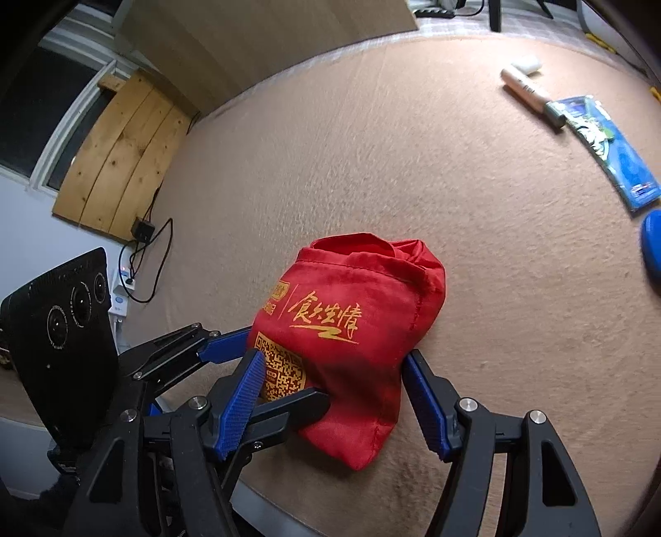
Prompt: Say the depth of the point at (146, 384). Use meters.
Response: 0.11 m

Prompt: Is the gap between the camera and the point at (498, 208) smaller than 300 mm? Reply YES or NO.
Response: YES

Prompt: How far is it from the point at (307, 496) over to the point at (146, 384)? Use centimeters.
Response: 14 cm

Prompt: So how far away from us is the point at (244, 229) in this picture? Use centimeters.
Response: 25 cm

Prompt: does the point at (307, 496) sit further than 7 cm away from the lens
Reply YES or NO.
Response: YES

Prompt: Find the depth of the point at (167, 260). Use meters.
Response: 0.35 m

